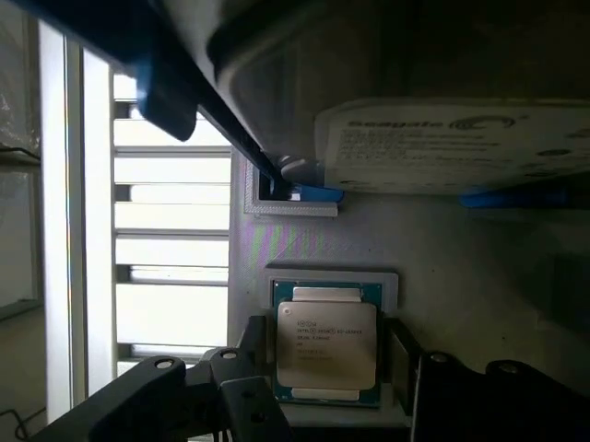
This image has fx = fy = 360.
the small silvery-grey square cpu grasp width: 4 cm
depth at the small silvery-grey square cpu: 15 cm
